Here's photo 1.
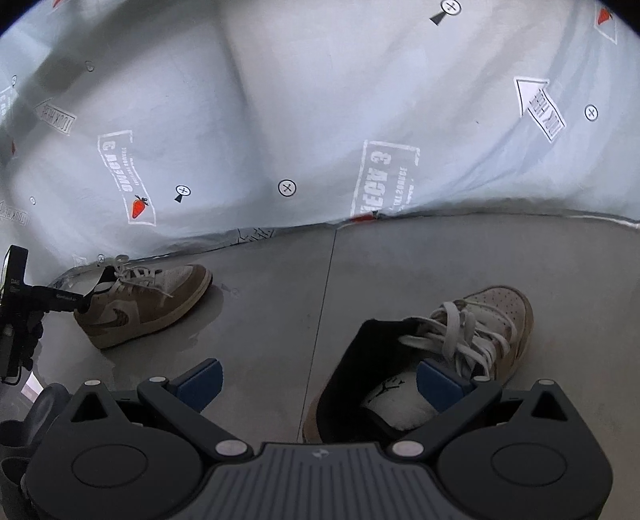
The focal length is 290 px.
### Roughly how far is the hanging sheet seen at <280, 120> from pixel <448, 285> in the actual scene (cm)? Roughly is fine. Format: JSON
{"answer_cm": 34}

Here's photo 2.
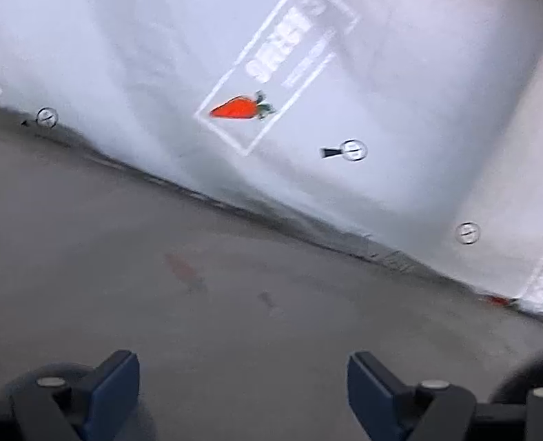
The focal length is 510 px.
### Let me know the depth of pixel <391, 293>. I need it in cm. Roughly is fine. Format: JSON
{"answer_cm": 62}

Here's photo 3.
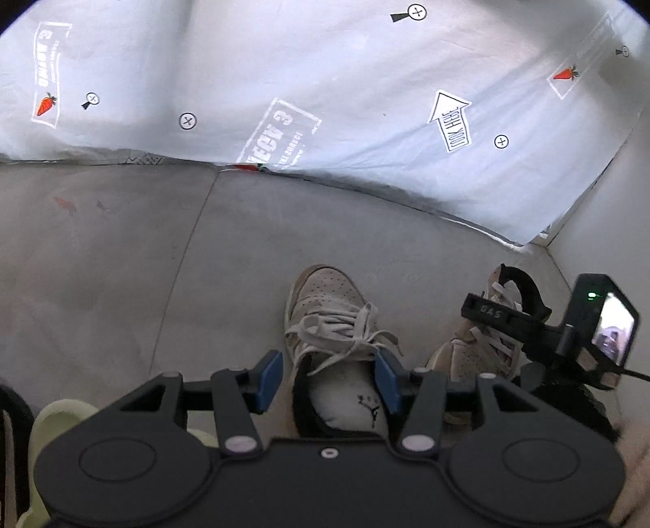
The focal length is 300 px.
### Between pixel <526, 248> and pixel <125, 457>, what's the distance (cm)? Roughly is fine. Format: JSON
{"answer_cm": 80}

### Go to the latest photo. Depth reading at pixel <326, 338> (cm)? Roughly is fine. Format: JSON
{"answer_cm": 21}

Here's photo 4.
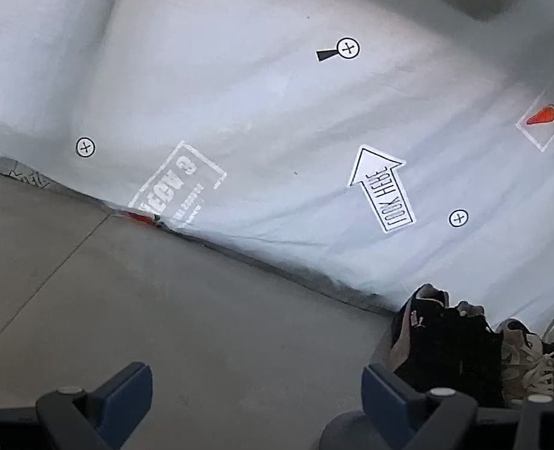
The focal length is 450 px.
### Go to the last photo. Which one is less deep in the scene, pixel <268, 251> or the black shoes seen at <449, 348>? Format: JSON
{"answer": "black shoes seen at <449, 348>"}

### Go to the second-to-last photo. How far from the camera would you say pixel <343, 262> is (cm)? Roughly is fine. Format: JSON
{"answer_cm": 40}

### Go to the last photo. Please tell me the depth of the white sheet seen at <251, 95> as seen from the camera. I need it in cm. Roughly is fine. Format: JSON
{"answer_cm": 56}

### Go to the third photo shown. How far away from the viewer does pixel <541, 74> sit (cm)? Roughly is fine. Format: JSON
{"answer_cm": 32}

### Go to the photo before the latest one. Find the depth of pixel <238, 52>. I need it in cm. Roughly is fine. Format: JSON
{"answer_cm": 31}

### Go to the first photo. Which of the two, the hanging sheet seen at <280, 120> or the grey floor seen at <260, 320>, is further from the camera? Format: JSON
{"answer": "hanging sheet"}

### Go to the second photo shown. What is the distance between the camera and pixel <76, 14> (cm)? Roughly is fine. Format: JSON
{"answer_cm": 55}

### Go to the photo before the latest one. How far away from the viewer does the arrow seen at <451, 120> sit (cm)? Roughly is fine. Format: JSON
{"answer_cm": 40}

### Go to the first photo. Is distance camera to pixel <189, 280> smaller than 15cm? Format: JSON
{"answer": false}

